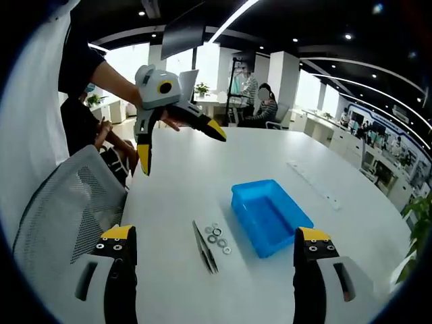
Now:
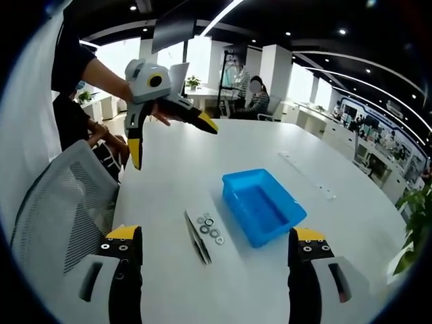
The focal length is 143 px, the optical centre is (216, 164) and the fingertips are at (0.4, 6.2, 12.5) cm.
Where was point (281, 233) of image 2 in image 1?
[288, 243]
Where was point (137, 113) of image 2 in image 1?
[147, 119]
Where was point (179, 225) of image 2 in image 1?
[187, 233]
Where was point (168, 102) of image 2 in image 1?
[177, 108]
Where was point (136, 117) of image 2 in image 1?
[146, 123]
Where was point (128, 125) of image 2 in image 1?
[138, 130]
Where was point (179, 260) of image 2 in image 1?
[185, 268]
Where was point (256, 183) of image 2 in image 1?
[265, 194]
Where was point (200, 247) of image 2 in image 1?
[207, 256]
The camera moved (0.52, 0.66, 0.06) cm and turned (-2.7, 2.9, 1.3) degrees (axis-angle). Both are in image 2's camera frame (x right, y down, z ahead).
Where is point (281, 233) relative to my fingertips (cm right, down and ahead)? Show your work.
Match in image 1: (288, 243)
Lens distortion: too large to triangulate
Depth ≈ 20.1 cm
Right of the camera ≈ 10.7 cm
Down from the camera ≈ 11.4 cm
Offset = (right, down, depth) − fingertips = (10.7, 11.4, 20.1) − (0.4, 6.2, 12.5) = (10.3, 5.2, 7.6) cm
Is that point where the fingertips would close? no
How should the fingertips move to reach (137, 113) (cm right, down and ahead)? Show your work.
Match in image 1: (147, 119)
Lens distortion: too large to triangulate
Depth ≈ 20.5 cm
Right of the camera ≈ -13.5 cm
Down from the camera ≈ -8.7 cm
Offset = (right, down, depth) − fingertips = (-13.5, -8.7, 20.5) − (0.4, 6.2, 12.5) = (-13.9, -14.9, 8.0) cm
Is that point where the fingertips would close? no
